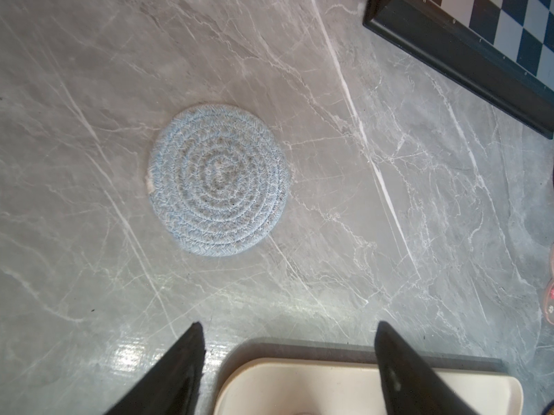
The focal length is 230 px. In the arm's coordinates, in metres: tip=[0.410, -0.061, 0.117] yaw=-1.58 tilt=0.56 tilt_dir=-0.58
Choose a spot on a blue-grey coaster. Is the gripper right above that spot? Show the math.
Blue-grey coaster: pixel (218, 179)
Spot straight below the gripper: (247, 269)
Offset right in the picture ~ -0.023 m
Offset up in the picture ~ 0.068 m
Picture right, in the arm's axes = (cos(yaw), sin(yaw)) = (cos(-1.58), sin(-1.58)) = (-0.009, -1.000)
Picture up, in the arm's axes = (-sin(yaw), cos(yaw)) = (1.000, -0.009)
Move = offset right * picture right + offset up * picture up = -0.023 * (-0.009, -1.000) + 0.068 * (1.000, -0.009) = (0.068, 0.022) m
New position = tip + move = (0.410, -0.061) + (0.068, 0.022) = (0.478, -0.039) m
Length of the move = sqrt(0.068**2 + 0.022**2) = 0.071 m
Lined up (within 0.02 m)? 0.071 >= 0.02, so no
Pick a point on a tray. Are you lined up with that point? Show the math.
Tray: pixel (326, 380)
Spot straight below the gripper: (247, 269)
Offset right in the picture ~ 0.073 m
Offset up in the picture ~ -0.102 m
Picture right, in the arm's axes = (cos(yaw), sin(yaw)) = (cos(-1.58), sin(-1.58)) = (-0.009, -1.000)
Picture up, in the arm's axes = (-sin(yaw), cos(yaw)) = (1.000, -0.009)
Move = offset right * picture right + offset up * picture up = 0.073 * (-0.009, -1.000) + (-0.102) * (1.000, -0.009) = (-0.103, -0.072) m
New position = tip + move = (0.410, -0.061) + (-0.103, -0.072) = (0.307, -0.133) m
Length of the move = sqrt((-0.103)**2 + (-0.072)**2) = 0.126 m
Lined up (within 0.02 m)? 0.126 >= 0.02, so no
